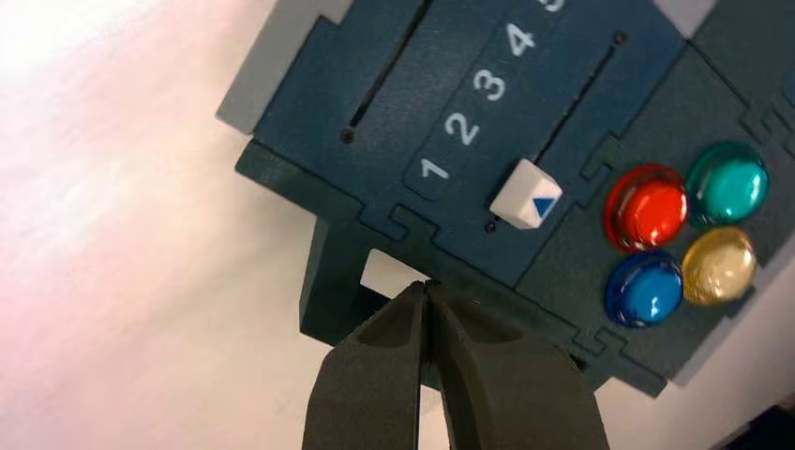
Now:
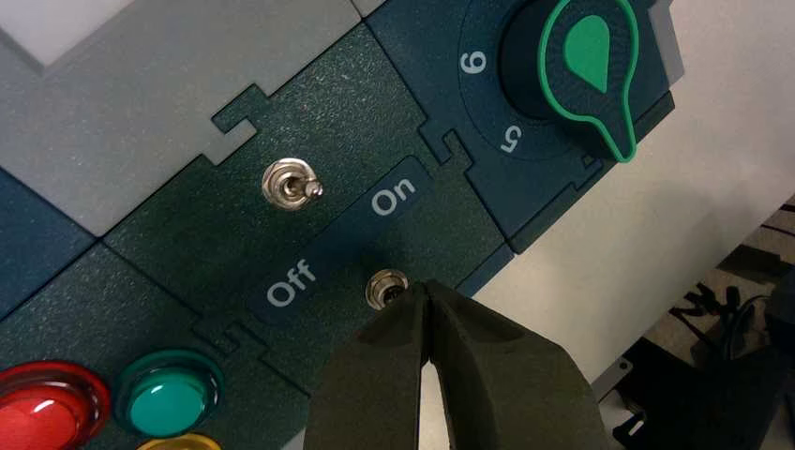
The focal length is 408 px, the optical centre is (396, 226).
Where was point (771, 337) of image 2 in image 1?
out of view
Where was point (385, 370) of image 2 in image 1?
on the gripper
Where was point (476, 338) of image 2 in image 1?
on the gripper
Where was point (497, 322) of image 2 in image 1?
on the gripper
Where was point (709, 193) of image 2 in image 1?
out of view
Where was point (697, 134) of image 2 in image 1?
out of view
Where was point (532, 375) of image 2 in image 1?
on the gripper
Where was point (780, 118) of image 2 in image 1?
out of view
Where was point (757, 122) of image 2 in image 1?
out of view
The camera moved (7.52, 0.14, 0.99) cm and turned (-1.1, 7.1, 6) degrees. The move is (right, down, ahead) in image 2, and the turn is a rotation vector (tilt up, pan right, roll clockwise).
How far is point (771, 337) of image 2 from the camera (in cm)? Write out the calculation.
Same point in image 1: out of view, so can't triangulate
Depth ≈ 30.6 cm
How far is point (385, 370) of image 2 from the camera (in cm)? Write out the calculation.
Same point in image 1: it moves with the camera, so can't triangulate
Depth ≈ 7.8 cm
